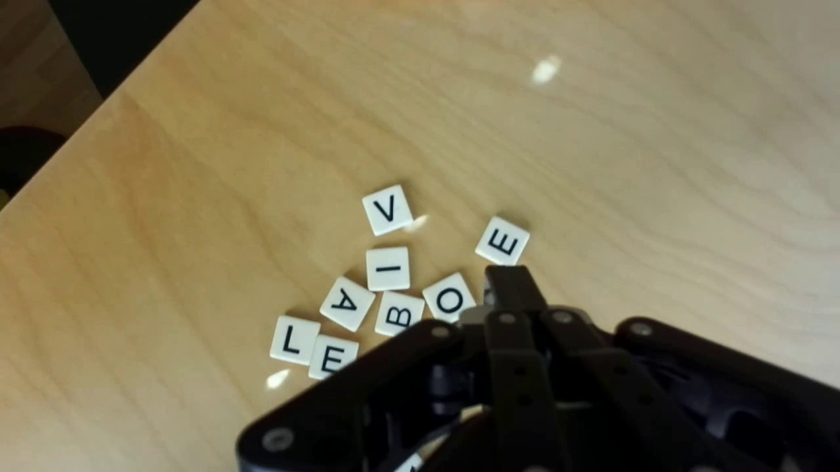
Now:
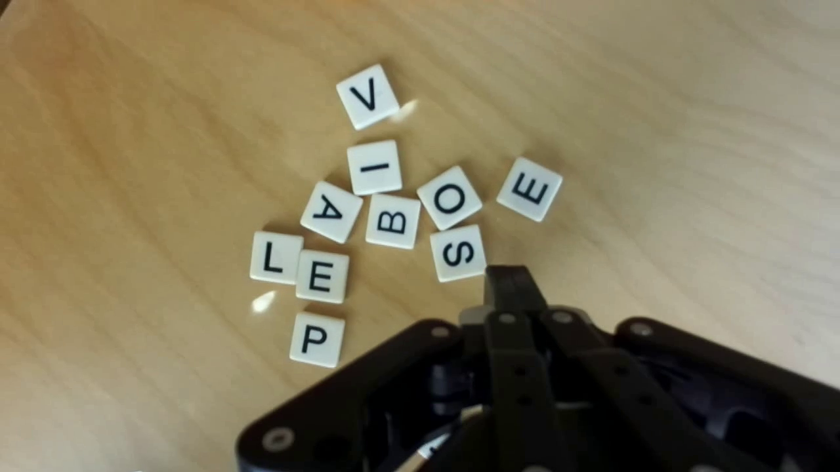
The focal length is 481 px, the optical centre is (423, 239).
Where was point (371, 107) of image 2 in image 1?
[390, 219]
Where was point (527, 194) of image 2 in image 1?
hidden
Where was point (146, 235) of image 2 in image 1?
[182, 310]
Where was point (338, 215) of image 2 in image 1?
[353, 307]
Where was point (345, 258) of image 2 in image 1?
[355, 345]
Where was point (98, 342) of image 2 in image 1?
[122, 405]
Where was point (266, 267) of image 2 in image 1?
[285, 348]
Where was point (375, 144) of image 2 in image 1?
[390, 249]
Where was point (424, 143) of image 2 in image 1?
[431, 251]
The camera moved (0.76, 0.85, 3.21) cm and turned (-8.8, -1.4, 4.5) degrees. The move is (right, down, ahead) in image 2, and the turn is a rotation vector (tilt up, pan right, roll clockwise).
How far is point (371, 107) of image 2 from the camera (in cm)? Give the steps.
Same point in image 1: (390, 219)
Lens distortion: small
Corrected for the turn = (390, 219) rotated by (8.8, 1.4, -4.5) degrees = (397, 146)
Disparity in y = 146 - 107 = 39 px
Pixels from centre = 146 - 239 = -93 px
Depth = (focal length * move down - pixels from centre * move ahead) / disparity = (481 * 0.85 - (-93) * 3.21) / 39 = (408.85 - (-298.53)) / 39 = 707.38 / 39 = 18.1 cm
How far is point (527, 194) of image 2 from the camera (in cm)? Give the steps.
Same point in image 1: hidden, so can't triangulate
Depth: about 18.0 cm
